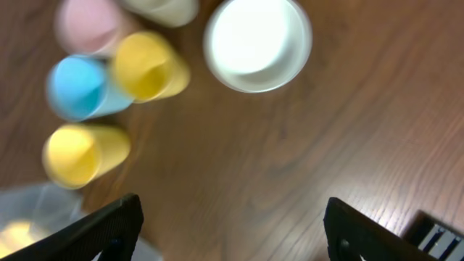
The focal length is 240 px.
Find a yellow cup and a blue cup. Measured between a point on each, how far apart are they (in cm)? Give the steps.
Yellow cup: pixel (85, 149), depth ≈ 34.1 cm
Blue cup: pixel (84, 96), depth ≈ 31.1 cm
Gap in the image plane ≈ 7.5 cm
Depth gap = 34.1 - 31.1 = 3.0 cm
Distance = sqrt(gap in the image plane^2 + depth gap^2) = sqrt(7.5^2 + 3.0^2) = 8.1 cm
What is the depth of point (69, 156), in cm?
32.0
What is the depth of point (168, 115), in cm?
35.5
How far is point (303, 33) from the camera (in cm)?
28.7
